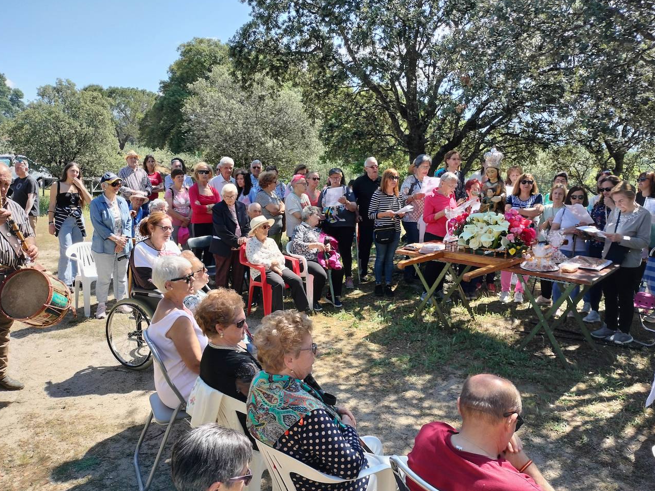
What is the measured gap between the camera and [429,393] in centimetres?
413

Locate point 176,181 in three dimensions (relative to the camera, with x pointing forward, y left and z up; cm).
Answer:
(741, 244, 104)

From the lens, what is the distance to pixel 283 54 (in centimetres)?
1060

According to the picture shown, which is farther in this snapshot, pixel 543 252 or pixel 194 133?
pixel 194 133

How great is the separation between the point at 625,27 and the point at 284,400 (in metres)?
6.61

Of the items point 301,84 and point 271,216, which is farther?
point 301,84

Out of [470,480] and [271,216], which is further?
[271,216]

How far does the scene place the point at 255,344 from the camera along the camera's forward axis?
2.26 metres

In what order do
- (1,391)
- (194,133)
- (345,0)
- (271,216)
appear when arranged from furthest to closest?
(194,133), (345,0), (271,216), (1,391)

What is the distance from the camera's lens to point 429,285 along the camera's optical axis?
6.67 metres

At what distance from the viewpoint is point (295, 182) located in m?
6.98

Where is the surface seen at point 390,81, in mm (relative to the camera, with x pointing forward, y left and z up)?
(9981, -1377, 3571)

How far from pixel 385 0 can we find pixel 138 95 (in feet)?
244

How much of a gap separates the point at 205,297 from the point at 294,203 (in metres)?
4.40

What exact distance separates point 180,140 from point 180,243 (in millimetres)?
33933

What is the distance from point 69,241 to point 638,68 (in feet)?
27.8

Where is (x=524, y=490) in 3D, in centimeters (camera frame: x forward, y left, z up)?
(160, -69, -86)

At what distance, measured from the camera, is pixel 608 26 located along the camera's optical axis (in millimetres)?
5956

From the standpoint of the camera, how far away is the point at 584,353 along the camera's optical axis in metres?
4.94

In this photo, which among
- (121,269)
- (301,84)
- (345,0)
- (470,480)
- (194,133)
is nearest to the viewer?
(470,480)

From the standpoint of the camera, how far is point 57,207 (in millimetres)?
6399

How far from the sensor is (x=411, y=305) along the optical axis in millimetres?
6464

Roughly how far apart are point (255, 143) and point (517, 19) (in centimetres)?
1560
